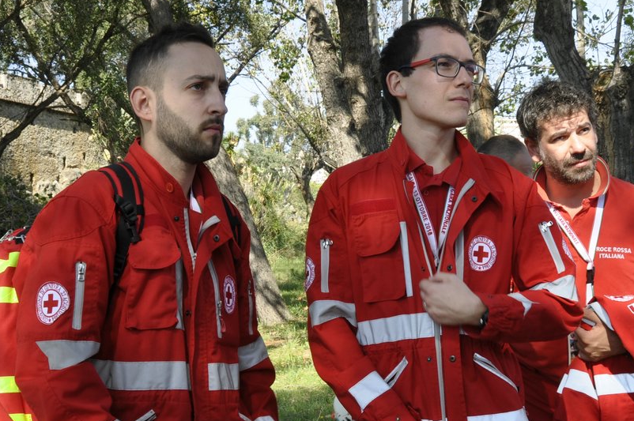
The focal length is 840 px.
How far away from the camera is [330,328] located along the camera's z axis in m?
2.87

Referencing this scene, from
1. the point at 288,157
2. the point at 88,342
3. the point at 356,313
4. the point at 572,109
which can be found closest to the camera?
the point at 88,342

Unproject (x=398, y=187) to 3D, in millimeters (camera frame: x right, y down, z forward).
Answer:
(293, -79, 3010)

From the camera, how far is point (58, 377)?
7.78 feet

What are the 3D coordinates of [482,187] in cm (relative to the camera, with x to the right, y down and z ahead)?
(58, -8, 296)

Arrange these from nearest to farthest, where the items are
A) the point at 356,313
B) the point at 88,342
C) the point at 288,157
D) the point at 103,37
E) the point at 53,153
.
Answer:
the point at 88,342 < the point at 356,313 < the point at 103,37 < the point at 53,153 < the point at 288,157

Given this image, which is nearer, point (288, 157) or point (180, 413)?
point (180, 413)

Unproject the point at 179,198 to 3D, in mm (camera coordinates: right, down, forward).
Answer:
(-446, -35, 2778)

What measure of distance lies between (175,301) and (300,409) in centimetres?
524

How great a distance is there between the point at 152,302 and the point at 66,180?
1982cm

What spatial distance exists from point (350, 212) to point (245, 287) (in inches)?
18.0

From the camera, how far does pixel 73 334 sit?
243 centimetres

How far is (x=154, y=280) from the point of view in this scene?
2570mm

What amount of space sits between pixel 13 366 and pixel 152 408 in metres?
1.31

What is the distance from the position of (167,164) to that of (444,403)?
1.21 metres

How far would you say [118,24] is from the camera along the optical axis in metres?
16.7

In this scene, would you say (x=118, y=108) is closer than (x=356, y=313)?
No

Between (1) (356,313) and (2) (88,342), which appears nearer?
(2) (88,342)

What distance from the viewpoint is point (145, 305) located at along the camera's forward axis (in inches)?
100

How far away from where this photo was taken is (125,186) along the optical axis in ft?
8.92

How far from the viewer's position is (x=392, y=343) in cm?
283

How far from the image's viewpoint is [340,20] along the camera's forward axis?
949 centimetres

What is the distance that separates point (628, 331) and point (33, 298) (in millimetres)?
2096
